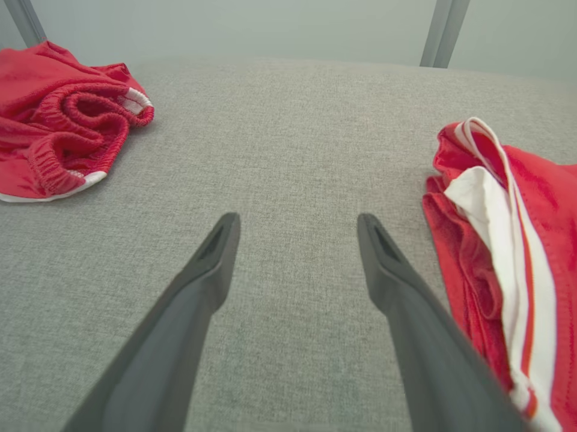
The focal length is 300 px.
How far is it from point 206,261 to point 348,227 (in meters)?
0.115

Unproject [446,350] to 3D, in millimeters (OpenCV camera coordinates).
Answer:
(34, 29, 63)

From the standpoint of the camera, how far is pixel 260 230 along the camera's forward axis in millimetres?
181

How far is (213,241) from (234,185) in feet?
0.385

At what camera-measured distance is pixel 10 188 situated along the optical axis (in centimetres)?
18.7

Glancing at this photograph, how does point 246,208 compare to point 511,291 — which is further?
point 246,208

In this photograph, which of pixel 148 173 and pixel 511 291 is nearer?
pixel 511 291

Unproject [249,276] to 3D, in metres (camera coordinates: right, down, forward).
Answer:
(-0.022, 0.033, 0.162)

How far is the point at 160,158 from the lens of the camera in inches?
8.85

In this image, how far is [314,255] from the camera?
170mm

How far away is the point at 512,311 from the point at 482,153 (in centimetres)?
8.7

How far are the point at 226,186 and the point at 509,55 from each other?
77.7 centimetres

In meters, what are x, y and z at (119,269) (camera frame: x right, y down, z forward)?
(-0.095, 0.030, 0.166)

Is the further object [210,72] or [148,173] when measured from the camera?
[210,72]

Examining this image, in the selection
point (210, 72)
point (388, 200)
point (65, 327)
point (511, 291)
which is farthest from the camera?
point (210, 72)

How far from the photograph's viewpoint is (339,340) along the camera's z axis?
0.143 m

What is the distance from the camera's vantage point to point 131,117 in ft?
0.771

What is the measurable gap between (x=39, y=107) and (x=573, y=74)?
0.996 m

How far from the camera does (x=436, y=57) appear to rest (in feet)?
2.154

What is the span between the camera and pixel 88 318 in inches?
5.93

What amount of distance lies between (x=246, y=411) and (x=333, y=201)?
0.125 meters

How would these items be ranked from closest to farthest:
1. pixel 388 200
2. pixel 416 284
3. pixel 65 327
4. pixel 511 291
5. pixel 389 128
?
pixel 416 284 → pixel 511 291 → pixel 65 327 → pixel 388 200 → pixel 389 128

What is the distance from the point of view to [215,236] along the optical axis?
0.309 feet
